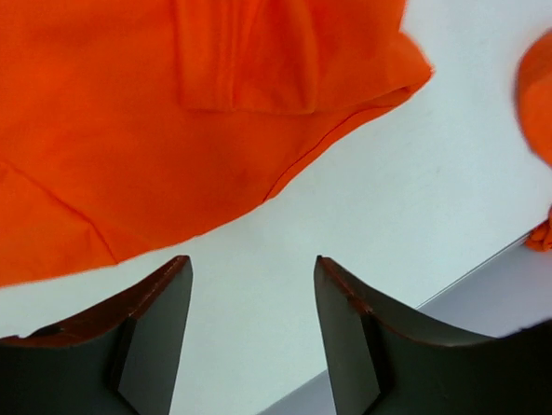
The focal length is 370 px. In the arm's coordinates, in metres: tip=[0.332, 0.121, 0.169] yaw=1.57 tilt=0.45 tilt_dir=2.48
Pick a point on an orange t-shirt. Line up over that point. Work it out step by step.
Orange t-shirt: pixel (130, 118)
Spot straight below the gripper: (194, 142)
Gap right in the image ≈ -0.044 m
Gap up in the image ≈ 0.022 m
Image right, in the arm's axes = (cos(yaw), sin(yaw)) = (cos(1.57), sin(1.57)) = (0.001, 1.000)
Image up, in the arm's axes = (-sin(yaw), cos(yaw)) = (-1.000, 0.001)
Move = gap right × image right + gap up × image up = -0.044 × (0.001, 1.000) + 0.022 × (-1.000, 0.001) = (-0.022, -0.044) m
New position = tip + move = (0.332, 0.121) + (-0.022, -0.044) = (0.310, 0.077) m
Length of the move = √((-0.022)² + (-0.044)²) = 0.049 m
Lined up already (within 0.02 m)? 0.049 ≥ 0.02, so no
